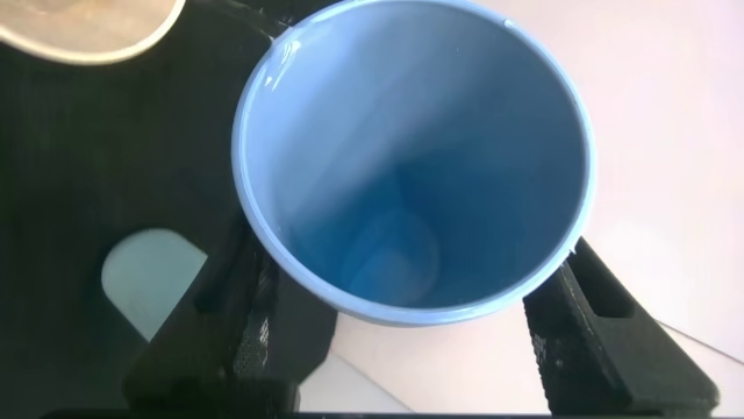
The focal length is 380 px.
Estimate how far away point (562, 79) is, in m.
0.087
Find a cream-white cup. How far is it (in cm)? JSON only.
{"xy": [86, 27], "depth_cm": 14.6}
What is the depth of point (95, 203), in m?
0.252
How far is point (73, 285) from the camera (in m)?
0.263
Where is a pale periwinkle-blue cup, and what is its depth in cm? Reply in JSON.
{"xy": [414, 151], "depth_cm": 13.3}
